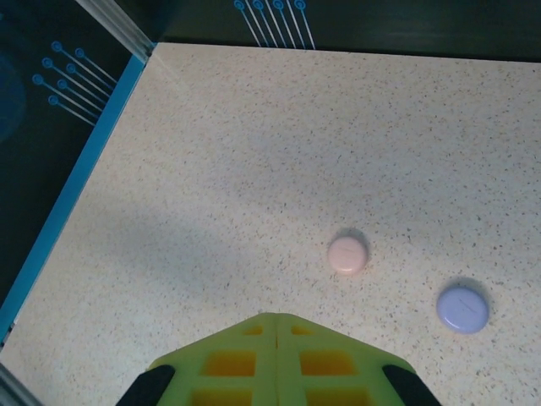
Q1. How do the point at (184, 46) and the point at (272, 325) compare, which is closer to the camera?
A1. point at (272, 325)

Q2. Is distance camera to the point at (7, 262) smaller than 100 centimeters?
A2. Yes.

Q3. Work out how far the point at (445, 92) is from the camera's viewpoint. (Unit: centimetres)
A3. 44.6

Q4. Please tell me the depth of the point at (275, 229) as seen from the camera. (Unit: centimetres)
A4. 47.6

Q5. What's the camera's distance to the point at (379, 179), in centimetres?
A5. 44.2

Q6. Can you estimate how far the point at (275, 229) is from the point at (7, 262), in centimetres?
A6. 56.5

Q7. distance camera the point at (309, 139)
(Unit: centimetres)
A7. 50.2

